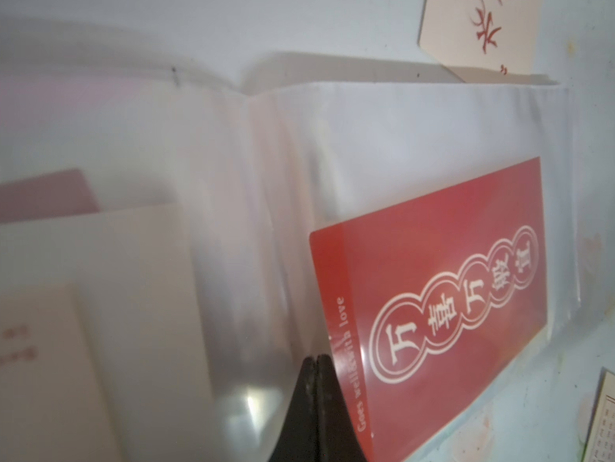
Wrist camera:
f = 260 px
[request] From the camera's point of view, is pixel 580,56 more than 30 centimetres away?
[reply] No
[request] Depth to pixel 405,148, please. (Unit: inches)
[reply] 4.0
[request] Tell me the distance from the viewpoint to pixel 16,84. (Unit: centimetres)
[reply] 6.5
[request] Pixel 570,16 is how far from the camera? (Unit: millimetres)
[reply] 169
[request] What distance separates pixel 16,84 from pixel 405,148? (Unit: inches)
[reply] 4.5
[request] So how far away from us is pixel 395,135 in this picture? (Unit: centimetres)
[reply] 9.9
